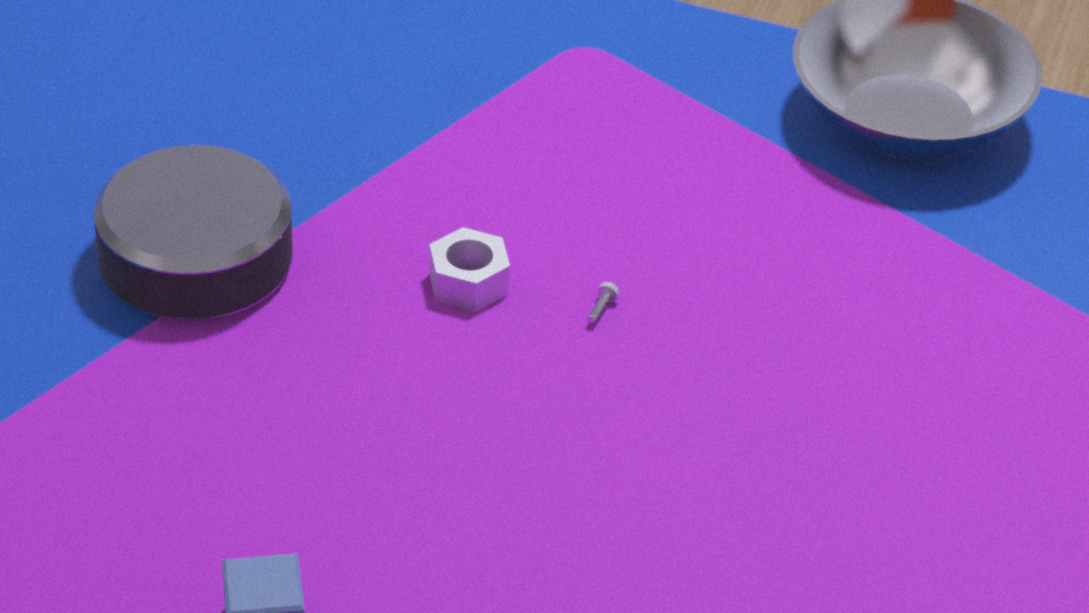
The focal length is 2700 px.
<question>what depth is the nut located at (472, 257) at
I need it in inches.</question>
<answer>46.7</answer>
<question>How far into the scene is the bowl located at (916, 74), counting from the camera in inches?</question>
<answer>51.3</answer>
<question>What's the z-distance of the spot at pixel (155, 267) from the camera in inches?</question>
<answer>44.7</answer>
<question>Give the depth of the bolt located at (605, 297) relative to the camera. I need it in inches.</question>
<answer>46.1</answer>
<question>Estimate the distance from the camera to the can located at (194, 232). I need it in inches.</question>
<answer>45.2</answer>
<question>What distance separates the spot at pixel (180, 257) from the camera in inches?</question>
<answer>44.7</answer>
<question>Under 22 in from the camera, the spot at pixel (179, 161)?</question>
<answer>No</answer>
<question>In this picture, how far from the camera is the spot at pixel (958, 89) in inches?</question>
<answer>51.0</answer>
